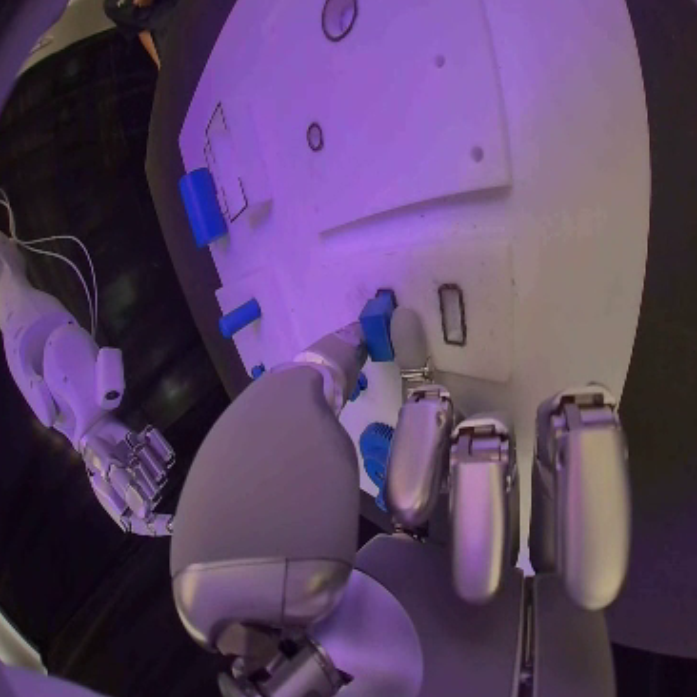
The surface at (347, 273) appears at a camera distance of 145 mm.
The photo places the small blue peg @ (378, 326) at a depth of 120 mm.
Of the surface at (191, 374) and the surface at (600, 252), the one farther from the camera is the surface at (191, 374).
